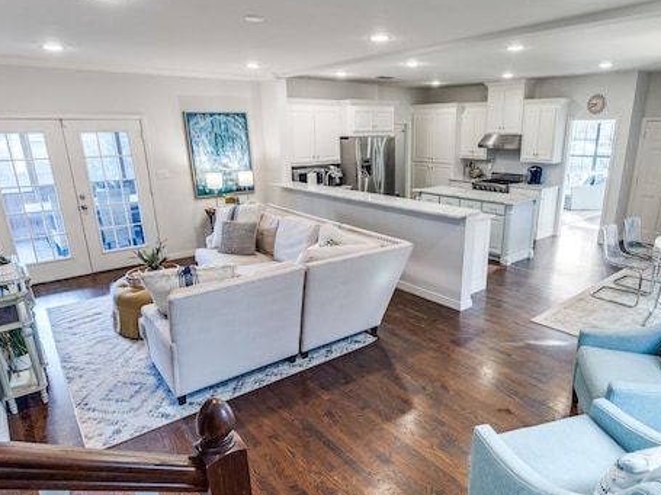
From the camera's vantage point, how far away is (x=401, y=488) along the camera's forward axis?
226 centimetres

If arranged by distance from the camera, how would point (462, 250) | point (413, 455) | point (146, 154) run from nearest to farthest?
1. point (413, 455)
2. point (462, 250)
3. point (146, 154)

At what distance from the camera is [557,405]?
2.81 m

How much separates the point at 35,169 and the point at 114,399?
3.73 meters

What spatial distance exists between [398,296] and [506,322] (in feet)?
4.12

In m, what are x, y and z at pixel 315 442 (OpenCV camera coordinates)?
(-0.08, 1.21, 2.66)

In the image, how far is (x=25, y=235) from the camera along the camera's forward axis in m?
5.77

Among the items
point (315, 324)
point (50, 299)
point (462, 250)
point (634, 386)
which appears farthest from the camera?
point (50, 299)

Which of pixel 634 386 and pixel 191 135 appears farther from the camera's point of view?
pixel 191 135

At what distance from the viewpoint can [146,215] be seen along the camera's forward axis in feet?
21.2

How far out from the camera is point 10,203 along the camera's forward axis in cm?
562

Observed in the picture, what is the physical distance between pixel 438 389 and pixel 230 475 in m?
2.55

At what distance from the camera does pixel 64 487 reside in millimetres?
723

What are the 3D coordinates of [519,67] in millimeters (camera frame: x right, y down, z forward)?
(2534, -2394, 5674)

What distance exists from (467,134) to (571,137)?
1.92 m

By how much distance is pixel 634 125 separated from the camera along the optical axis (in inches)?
244

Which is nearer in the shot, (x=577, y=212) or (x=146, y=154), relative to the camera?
(x=146, y=154)

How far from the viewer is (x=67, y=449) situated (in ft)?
2.41

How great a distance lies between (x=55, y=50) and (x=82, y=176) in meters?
1.61

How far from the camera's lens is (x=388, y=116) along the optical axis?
7.94 m

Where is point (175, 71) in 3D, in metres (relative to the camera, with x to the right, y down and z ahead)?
(-2.04, -2.34, 6.23)

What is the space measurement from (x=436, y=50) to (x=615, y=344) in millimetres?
3211
